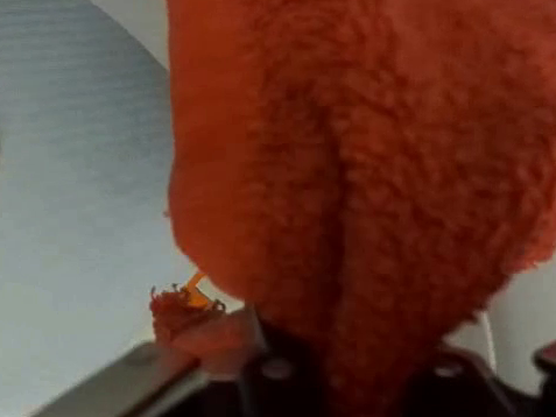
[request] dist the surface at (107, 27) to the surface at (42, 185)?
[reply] Best guess: 14.6 cm.
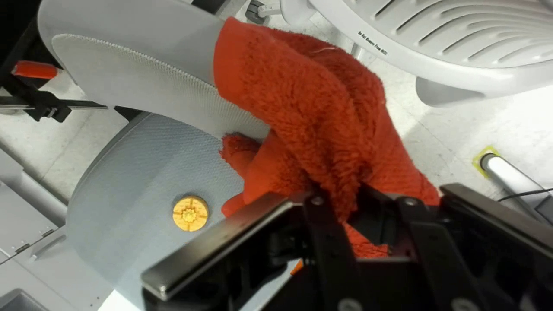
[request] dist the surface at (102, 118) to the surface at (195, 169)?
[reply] Best guess: 58.0 cm.
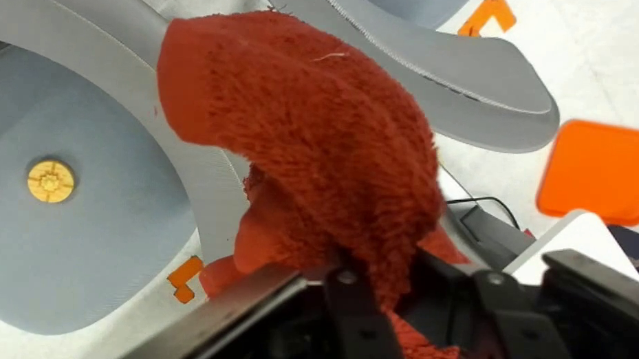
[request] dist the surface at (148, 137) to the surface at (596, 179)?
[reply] Best guess: 134.1 cm.
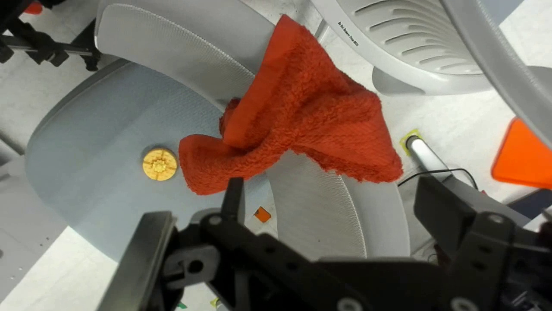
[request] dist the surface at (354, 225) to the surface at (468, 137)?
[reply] Best guess: 118.0 cm.
